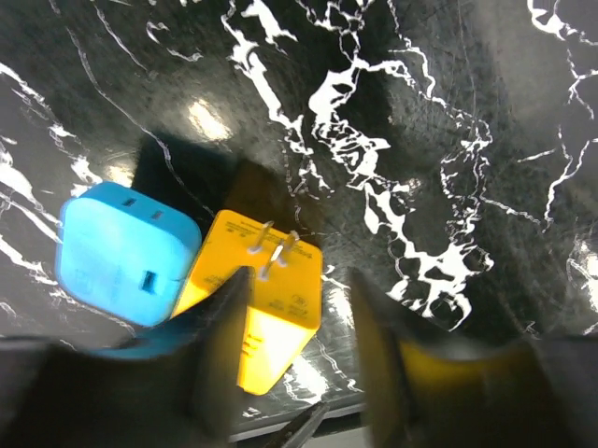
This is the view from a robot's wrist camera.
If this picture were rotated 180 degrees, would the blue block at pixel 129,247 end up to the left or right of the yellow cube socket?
right
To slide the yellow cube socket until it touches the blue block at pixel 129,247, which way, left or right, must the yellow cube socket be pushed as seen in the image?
left
